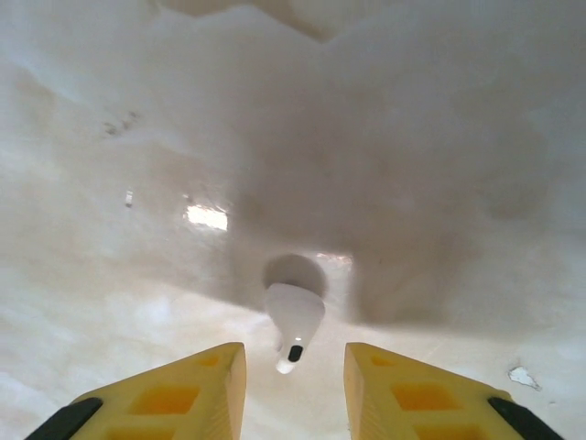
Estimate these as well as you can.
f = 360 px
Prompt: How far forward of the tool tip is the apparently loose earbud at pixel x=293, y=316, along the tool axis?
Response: 1.2 centimetres.

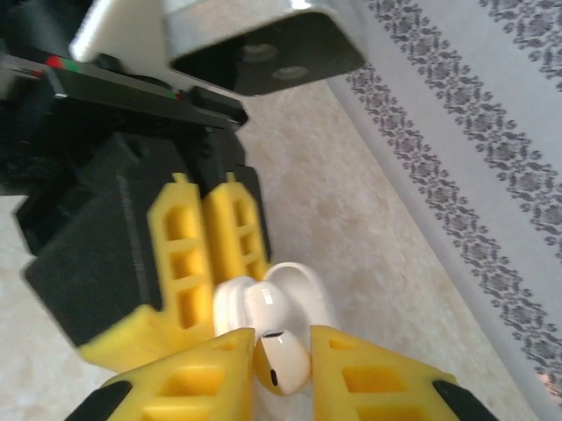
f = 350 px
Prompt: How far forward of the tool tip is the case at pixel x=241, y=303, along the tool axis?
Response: 0.8 centimetres.

